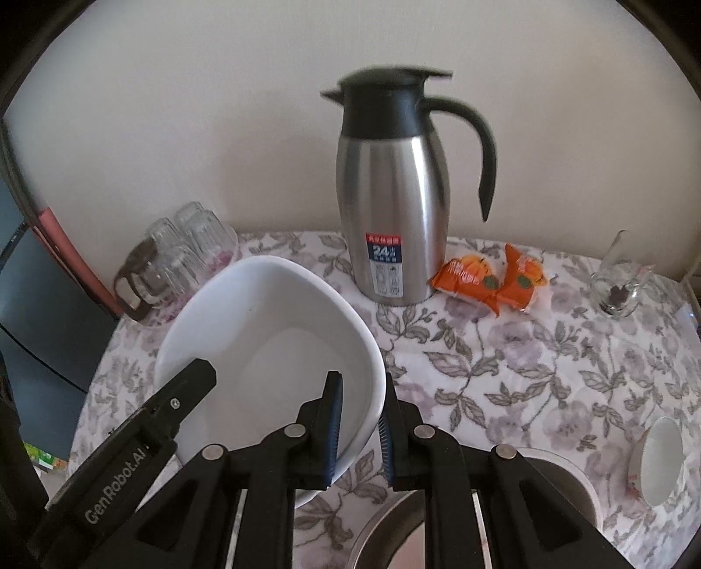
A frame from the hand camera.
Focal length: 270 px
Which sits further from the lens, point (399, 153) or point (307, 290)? point (399, 153)
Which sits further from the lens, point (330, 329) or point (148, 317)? point (148, 317)
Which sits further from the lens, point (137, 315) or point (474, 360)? point (137, 315)
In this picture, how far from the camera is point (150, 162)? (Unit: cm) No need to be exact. ~39 cm
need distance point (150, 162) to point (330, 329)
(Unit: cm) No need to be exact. ~60 cm
